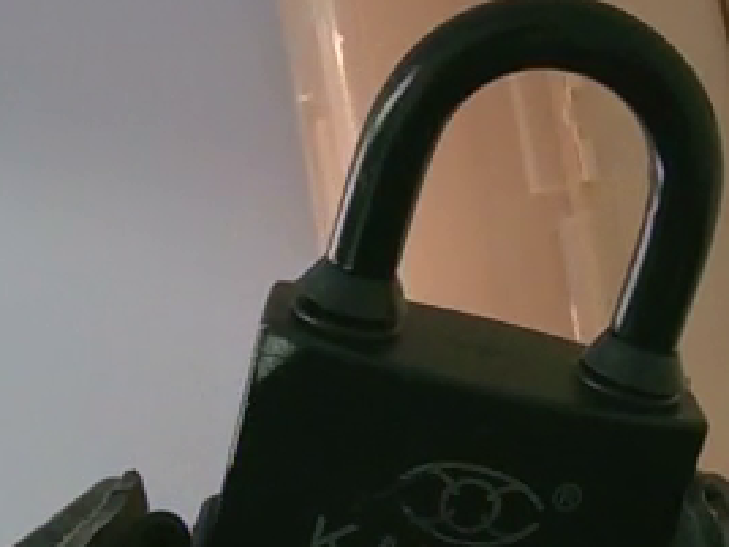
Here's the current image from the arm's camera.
Determine whether the spot at [183, 412] or the spot at [537, 297] is closer to the camera. The spot at [537, 297].
Identify the one closer to the camera: the spot at [14, 145] or the spot at [556, 442]. The spot at [556, 442].
I'd like the distance from the camera to the spot at [1, 208]. Roughly is fine. 770 millimetres.
What's the distance between the spot at [382, 431] and the spot at [1, 208]? Roughly is fine. 682 millimetres.
What's the depth of the spot at [591, 442] in this frame? Roughly is fine. 130 millimetres.
From where this photo was taken, how far away is the spot at [382, 431]? Roughly is fine. 131 millimetres.
